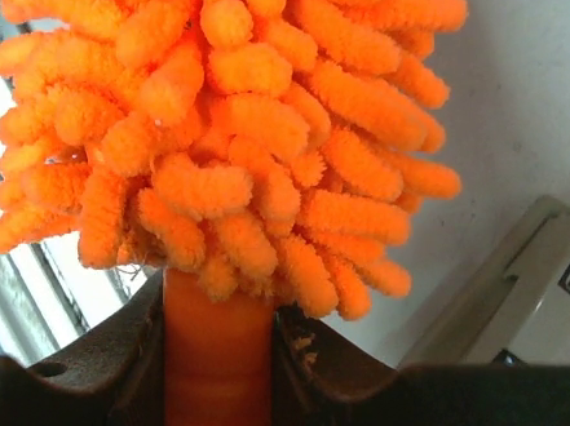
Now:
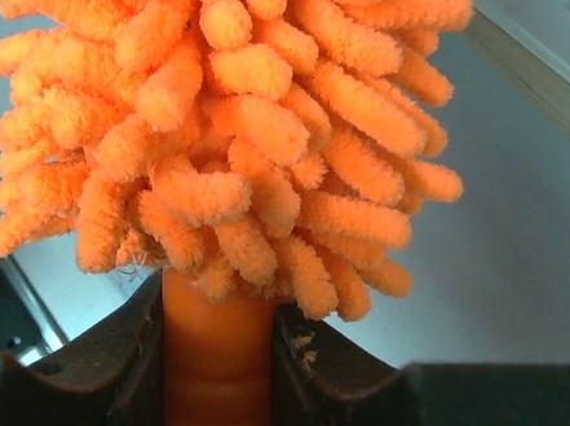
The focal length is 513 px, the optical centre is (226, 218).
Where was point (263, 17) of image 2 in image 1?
moved
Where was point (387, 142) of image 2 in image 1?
moved
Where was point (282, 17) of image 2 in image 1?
moved
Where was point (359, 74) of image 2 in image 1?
moved
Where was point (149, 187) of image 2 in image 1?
moved
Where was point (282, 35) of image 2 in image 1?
moved
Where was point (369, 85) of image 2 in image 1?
moved
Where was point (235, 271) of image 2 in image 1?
moved
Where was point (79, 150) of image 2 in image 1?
moved
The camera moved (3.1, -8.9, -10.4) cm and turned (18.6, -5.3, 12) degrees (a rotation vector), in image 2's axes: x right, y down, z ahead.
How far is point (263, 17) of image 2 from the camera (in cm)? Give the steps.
Same point in image 1: it moved, so can't triangulate
Depth by eye ≈ 8.6 cm
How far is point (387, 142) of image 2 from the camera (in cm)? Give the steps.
Same point in image 1: it moved, so can't triangulate
Depth by eye ≈ 9.1 cm
